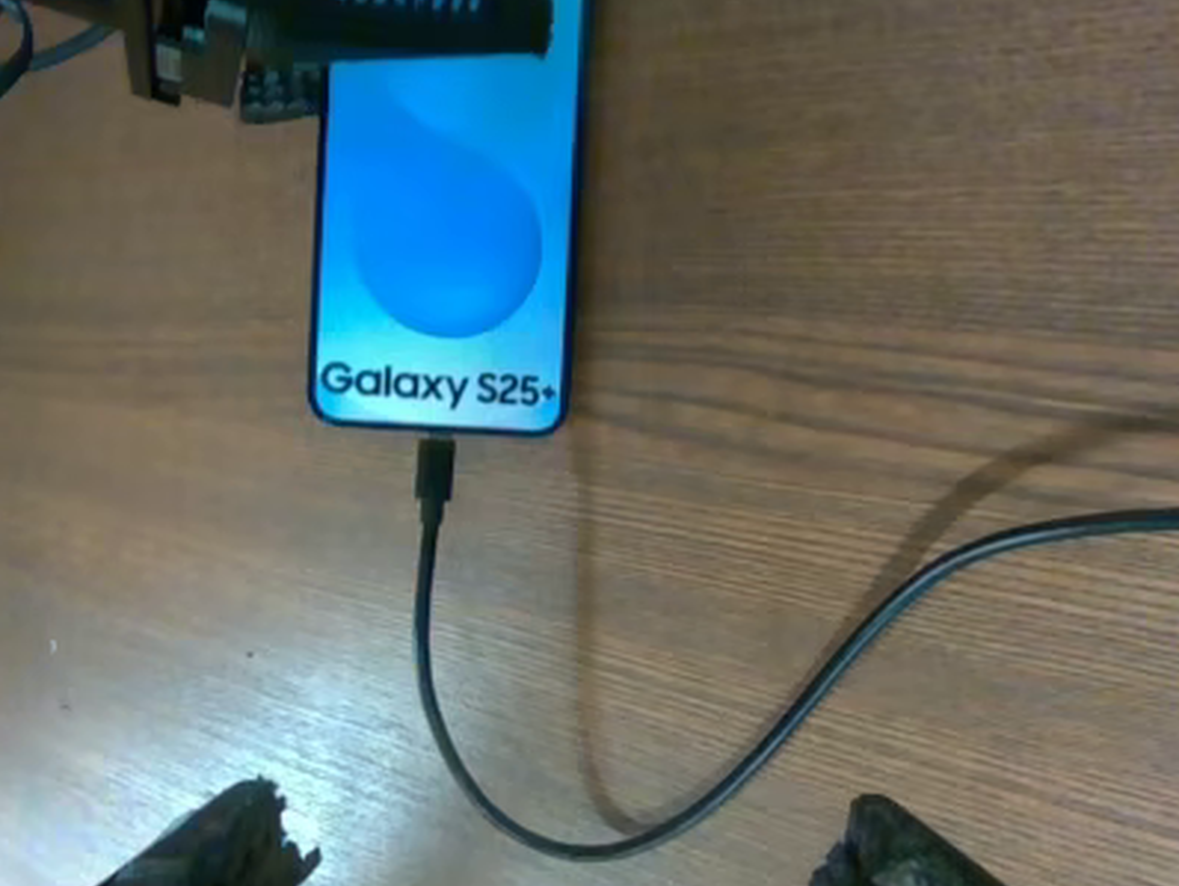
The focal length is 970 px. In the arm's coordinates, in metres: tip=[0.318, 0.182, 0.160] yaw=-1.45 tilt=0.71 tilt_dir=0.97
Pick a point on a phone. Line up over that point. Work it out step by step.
Phone: at (448, 131)
Spot straight below the gripper: (941, 638)
Error right in the image ~ -0.134 m
Error up in the image ~ 0.142 m
Image right, in the arm's axes = (cos(yaw), sin(yaw)) = (cos(-1.45), sin(-1.45)) = (0.121, -0.993)
Image up, in the arm's axes = (-sin(yaw), cos(yaw)) = (0.993, 0.121)
Move = error right * image right + error up * image up = -0.134 * (0.121, -0.993) + 0.142 * (0.993, 0.121) = (0.125, 0.150) m
Goal = tip + move = (0.318, 0.182) + (0.125, 0.150) = (0.443, 0.332) m
Distance to move = sqrt(0.125**2 + 0.150**2) = 0.195 m
Lined up before the move (within 0.02 m)? 0.195 >= 0.02, so no
